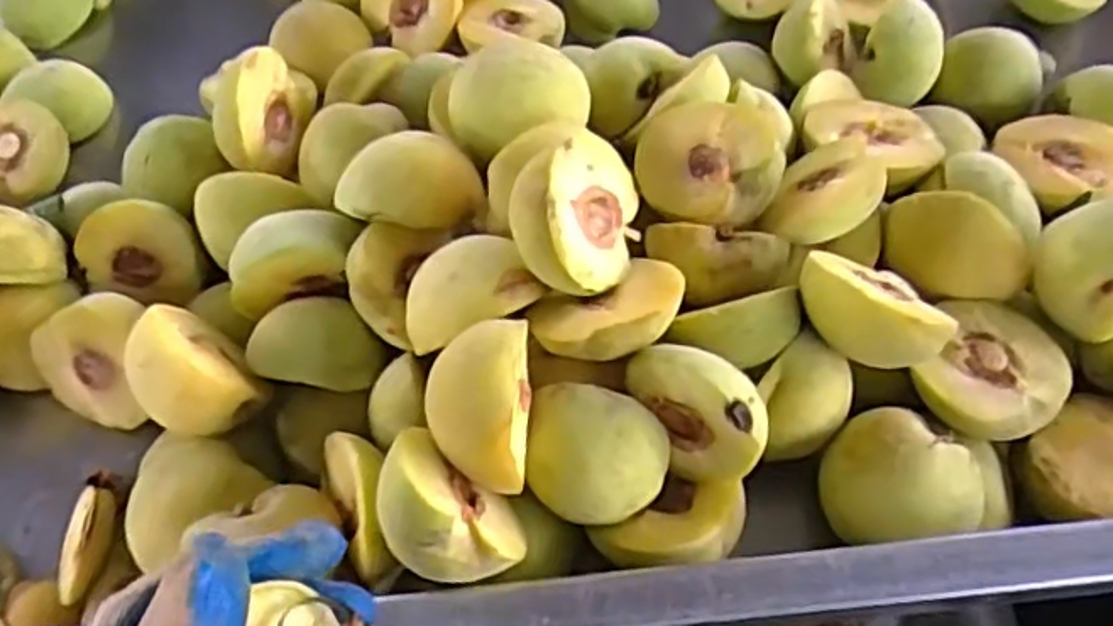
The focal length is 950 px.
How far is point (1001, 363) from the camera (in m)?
0.368
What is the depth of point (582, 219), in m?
0.341
